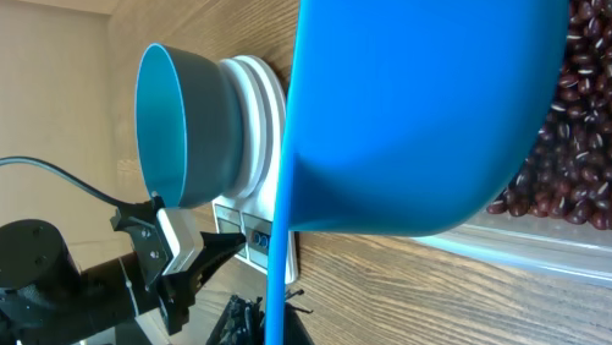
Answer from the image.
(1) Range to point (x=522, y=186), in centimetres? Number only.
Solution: 18.3
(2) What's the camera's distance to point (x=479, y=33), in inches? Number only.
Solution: 3.8
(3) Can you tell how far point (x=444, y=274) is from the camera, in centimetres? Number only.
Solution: 25.3
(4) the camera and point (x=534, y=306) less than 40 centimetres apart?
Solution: yes
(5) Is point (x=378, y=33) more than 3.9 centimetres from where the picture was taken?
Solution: yes
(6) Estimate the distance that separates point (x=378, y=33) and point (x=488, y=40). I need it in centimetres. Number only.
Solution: 2.6
